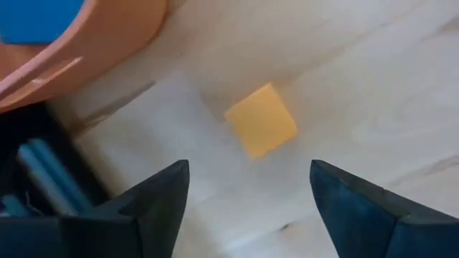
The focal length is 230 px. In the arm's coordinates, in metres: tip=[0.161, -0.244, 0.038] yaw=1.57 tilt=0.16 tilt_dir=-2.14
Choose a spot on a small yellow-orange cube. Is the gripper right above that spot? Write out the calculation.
Small yellow-orange cube: pixel (261, 129)
Going straight down, the gripper lands at: (254, 154)
Gap right in the image ≈ 0.004 m
Gap up in the image ≈ 0.015 m
Image right, in the arm's axes = (cos(yaw), sin(yaw)) = (cos(1.57), sin(1.57)) = (0.001, 1.000)
Image up, in the arm's axes = (-sin(yaw), cos(yaw)) = (-1.000, 0.001)
Move = gap right × image right + gap up × image up = 0.004 × (0.001, 1.000) + 0.015 × (-1.000, 0.001) = (-0.015, 0.004) m
Goal = tip + move = (0.161, -0.244) + (-0.015, 0.004) = (0.146, -0.240) m
Distance to move = √((-0.015)² + 0.004²) = 0.016 m
Lined up (within 0.02 m)? 0.016 < 0.02, so yes
